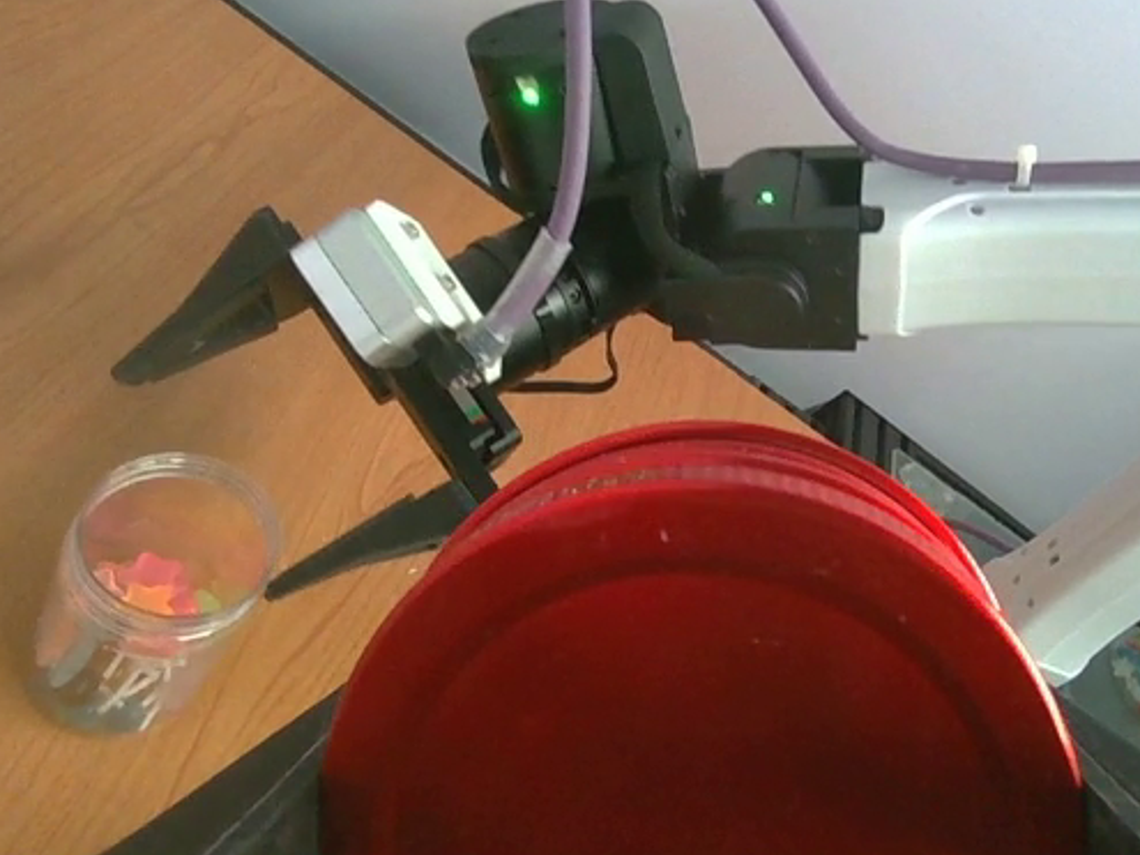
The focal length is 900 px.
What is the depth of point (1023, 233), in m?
0.318
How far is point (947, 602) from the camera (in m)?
0.066
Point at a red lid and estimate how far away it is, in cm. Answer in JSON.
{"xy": [703, 704], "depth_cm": 6.8}
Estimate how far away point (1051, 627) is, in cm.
45.6
